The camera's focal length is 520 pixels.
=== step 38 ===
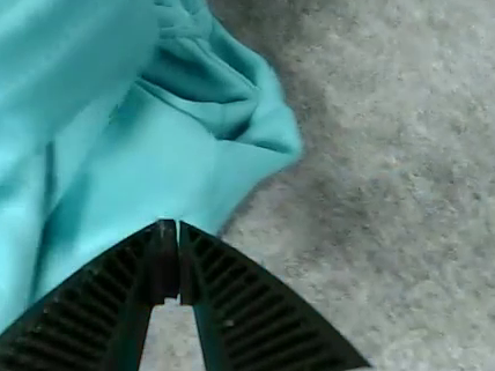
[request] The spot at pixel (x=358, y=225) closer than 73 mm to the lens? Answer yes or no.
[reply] no
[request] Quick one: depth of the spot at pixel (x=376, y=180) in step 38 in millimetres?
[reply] 173 mm
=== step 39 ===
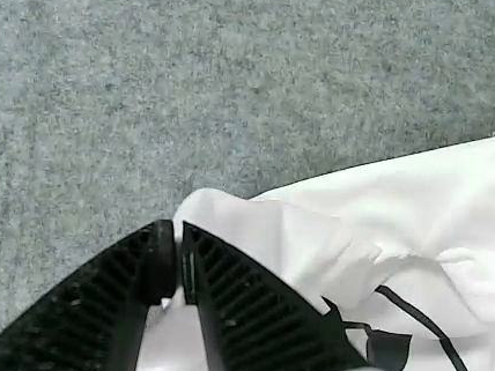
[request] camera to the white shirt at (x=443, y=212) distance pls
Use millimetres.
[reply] 220 mm
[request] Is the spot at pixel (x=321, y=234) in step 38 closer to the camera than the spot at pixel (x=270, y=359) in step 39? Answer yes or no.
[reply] no
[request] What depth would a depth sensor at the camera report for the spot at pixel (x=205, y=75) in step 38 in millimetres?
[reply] 160 mm
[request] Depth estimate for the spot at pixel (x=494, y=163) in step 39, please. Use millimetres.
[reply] 215 mm
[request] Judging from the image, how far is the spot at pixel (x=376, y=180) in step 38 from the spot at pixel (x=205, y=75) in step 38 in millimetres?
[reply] 64 mm
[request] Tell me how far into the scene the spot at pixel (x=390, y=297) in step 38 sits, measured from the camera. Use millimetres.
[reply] 180 mm
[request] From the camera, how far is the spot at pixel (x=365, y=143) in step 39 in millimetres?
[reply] 276 mm
